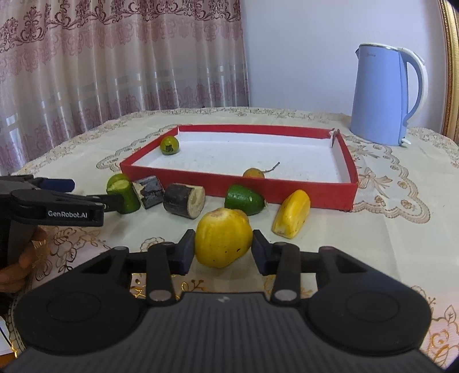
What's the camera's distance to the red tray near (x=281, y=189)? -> 216 millimeters from the camera.
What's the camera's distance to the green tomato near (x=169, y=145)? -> 363 millimeters from the camera.
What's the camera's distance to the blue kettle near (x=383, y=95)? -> 335 millimeters from the camera.
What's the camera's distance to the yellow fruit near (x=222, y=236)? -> 120 millimeters from the camera.
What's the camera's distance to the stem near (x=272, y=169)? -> 303 millimeters from the camera.
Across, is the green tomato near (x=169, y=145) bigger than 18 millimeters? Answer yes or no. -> yes
